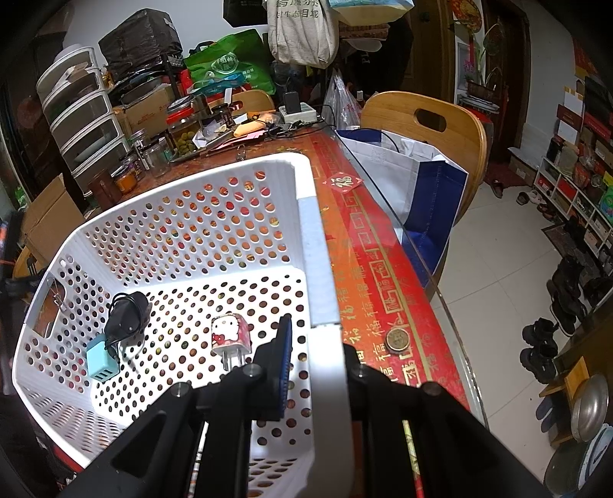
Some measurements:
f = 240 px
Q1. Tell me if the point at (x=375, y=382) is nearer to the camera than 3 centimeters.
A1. No.

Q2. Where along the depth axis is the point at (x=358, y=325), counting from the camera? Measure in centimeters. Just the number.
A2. 20.1

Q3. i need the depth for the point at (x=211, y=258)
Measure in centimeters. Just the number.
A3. 23.1

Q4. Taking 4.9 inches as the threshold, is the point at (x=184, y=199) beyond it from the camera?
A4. Yes.

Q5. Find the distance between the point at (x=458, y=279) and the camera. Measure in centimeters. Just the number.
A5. 107.3

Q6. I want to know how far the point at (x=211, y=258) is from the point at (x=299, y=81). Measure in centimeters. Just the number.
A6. 110.9

